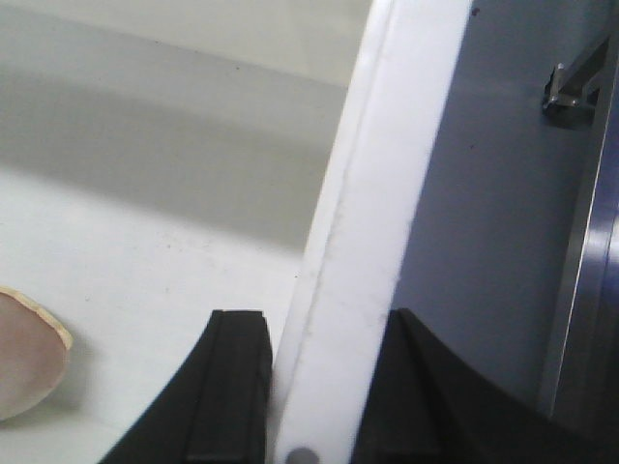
**Question:** Which sits in front relative to the camera, the spot at pixel x=456, y=309 or the reddish-brown toy near x=24, y=362?
**Answer:** the reddish-brown toy near x=24, y=362

**Question:** depth from camera for the spot at pixel x=210, y=201
Round it. Spell it out.
**Answer:** thirty-two centimetres

**Question:** The spot at pixel x=473, y=320 or the spot at pixel x=151, y=335: which one is farther away from the camera?
**Answer:** the spot at pixel x=473, y=320

**Question:** Estimate how far from the lens the spot at pixel x=545, y=137 is. Round it. Spell it out.
**Answer:** one hundred fifteen centimetres

**Question:** How far back from the lens is the spot at pixel x=170, y=63? Round it. Spell it out.
**Answer:** thirty-three centimetres

**Question:** Tell me the distance between the camera and the spot at pixel x=153, y=353. Round it. Spell it out.
**Answer:** thirty-one centimetres

